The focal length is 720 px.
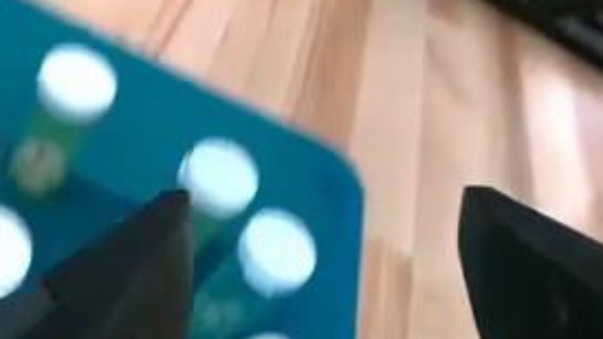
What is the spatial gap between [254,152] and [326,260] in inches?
1.95

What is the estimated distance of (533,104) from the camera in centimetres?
53.3

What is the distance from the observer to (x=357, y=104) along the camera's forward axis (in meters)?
0.425

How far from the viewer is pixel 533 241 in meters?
0.087

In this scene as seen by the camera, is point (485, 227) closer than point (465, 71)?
Yes

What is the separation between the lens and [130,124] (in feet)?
0.902

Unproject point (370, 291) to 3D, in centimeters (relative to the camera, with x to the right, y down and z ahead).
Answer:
(3.2, 5.7, 34.4)

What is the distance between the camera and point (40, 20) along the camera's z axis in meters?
0.247

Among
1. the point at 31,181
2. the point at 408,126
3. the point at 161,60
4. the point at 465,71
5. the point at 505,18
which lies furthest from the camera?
the point at 505,18

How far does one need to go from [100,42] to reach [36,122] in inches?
1.44

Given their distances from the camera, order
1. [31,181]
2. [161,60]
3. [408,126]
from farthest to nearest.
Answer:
[408,126] > [161,60] > [31,181]

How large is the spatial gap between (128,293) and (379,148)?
1.128 feet

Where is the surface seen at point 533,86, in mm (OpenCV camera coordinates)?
(176, -64, 547)

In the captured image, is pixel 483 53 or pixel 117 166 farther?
pixel 483 53

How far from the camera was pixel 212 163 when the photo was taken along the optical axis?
25.0 centimetres

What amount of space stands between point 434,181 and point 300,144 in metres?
0.162

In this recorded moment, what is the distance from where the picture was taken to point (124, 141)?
0.282 meters

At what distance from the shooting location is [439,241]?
0.390 metres

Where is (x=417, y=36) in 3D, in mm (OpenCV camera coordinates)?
(82, -95, 505)

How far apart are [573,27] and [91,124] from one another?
0.490 metres

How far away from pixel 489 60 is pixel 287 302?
330 millimetres

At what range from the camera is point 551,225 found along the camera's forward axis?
0.092m

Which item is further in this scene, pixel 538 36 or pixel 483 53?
pixel 538 36
